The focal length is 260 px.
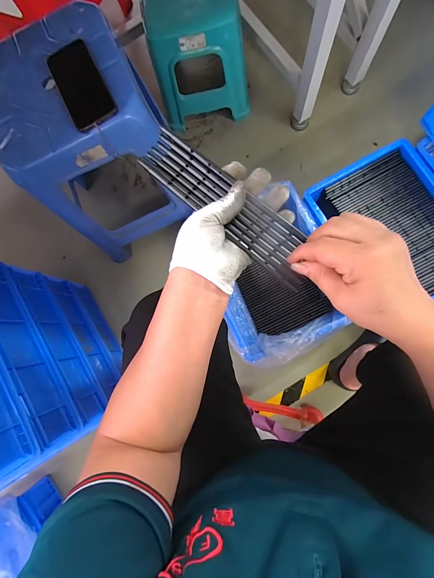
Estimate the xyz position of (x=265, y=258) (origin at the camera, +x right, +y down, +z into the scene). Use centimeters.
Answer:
(5.3, -3.4, 28.7)

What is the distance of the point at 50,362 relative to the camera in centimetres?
52.5

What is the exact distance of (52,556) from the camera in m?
0.174

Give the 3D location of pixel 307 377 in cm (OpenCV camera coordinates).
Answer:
(25.6, 25.1, 74.4)

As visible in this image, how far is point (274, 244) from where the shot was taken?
0.288m

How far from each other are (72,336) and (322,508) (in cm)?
59.7

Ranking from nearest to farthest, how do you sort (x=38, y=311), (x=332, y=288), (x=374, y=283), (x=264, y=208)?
(x=374, y=283) → (x=332, y=288) → (x=264, y=208) → (x=38, y=311)

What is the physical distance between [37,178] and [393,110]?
3.312 feet

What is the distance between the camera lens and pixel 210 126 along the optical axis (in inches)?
35.03

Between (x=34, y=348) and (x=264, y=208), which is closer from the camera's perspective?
(x=264, y=208)

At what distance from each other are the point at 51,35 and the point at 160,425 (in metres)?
0.675

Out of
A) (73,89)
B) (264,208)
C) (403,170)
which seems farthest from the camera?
(403,170)

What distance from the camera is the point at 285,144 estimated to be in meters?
0.855

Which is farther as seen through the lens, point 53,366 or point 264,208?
point 53,366

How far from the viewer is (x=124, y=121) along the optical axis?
44.4 centimetres

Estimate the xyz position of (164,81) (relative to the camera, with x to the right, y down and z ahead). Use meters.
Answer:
(-0.148, -0.586, 0.740)

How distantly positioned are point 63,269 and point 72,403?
546 millimetres

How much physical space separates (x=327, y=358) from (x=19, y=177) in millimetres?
816

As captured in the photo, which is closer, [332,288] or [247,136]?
[332,288]

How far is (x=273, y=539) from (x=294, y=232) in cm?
26.2

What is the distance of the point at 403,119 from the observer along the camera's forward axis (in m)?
0.829

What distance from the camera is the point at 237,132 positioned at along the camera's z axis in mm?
877

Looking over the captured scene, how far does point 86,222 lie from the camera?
628 mm
